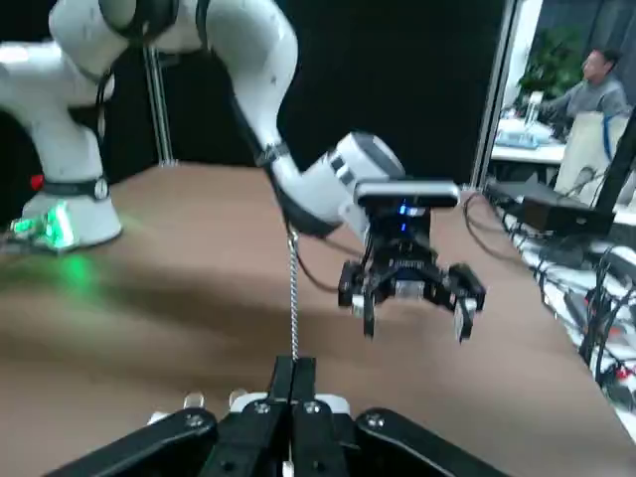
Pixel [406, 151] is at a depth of 1.36 m.
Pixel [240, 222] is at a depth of 1.03 m.
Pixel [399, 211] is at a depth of 0.45 m.
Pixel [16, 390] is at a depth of 0.50 m.
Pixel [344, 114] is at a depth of 1.35 m.
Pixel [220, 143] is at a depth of 1.49 m.
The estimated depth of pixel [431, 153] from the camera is 1.35 m.
